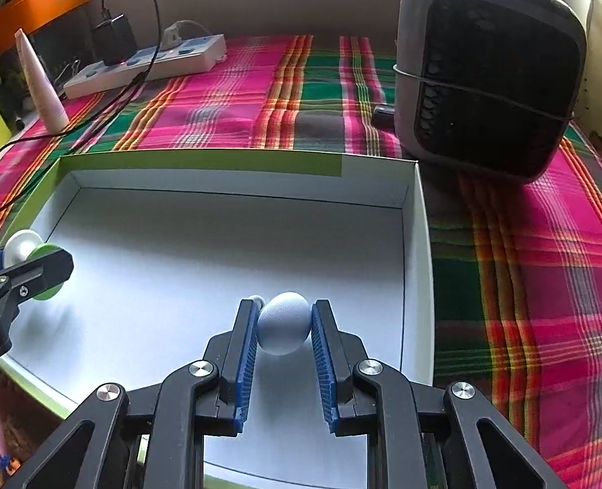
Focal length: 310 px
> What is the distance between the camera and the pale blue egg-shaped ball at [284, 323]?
10.9 centimeters
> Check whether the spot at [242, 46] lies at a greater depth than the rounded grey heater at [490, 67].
yep
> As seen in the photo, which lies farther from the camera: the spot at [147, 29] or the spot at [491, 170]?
the spot at [147, 29]
